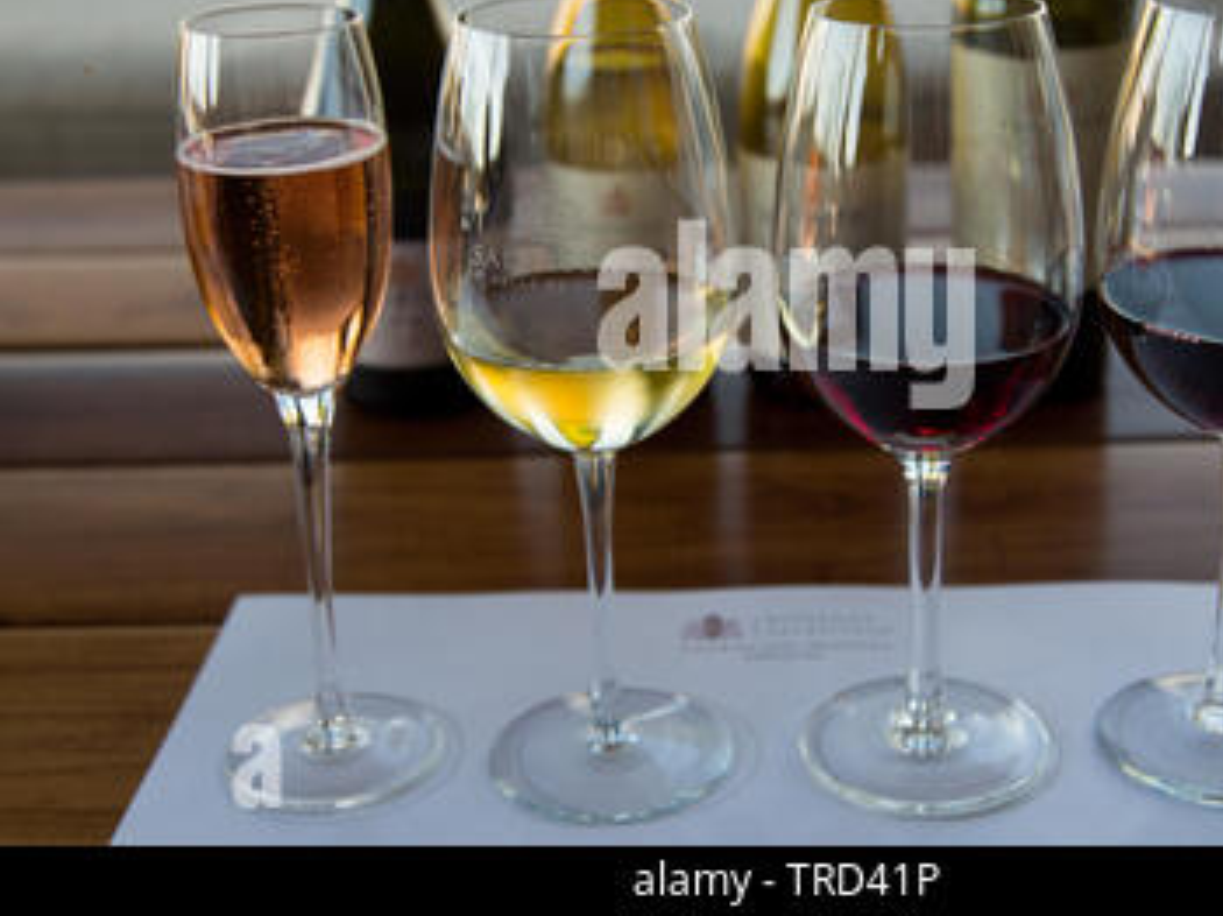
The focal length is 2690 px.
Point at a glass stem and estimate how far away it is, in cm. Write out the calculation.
Location: (319, 561)
Edges: (305, 396), (333, 749)
Size in pixels = √((333 - 305)² + (749 - 396)²) = 354 px
Physical size ≈ 9.9 cm
Depth = focal length · physical size / size in pixels = 2690 · 9.9 / 354 = 75.2 cm
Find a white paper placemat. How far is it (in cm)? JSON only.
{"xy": [777, 700], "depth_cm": 76.6}
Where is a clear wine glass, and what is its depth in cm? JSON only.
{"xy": [931, 326], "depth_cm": 71.5}
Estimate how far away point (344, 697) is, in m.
0.77
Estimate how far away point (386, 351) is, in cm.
91.7
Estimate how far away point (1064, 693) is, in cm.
76.8
